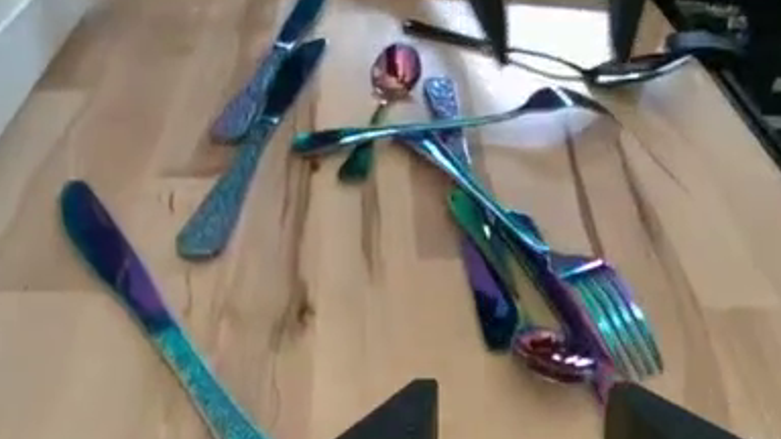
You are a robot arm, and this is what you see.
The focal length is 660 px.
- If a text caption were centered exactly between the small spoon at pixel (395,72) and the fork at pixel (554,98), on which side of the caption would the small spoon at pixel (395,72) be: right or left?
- Left.
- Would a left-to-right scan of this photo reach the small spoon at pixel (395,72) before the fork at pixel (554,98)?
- Yes.
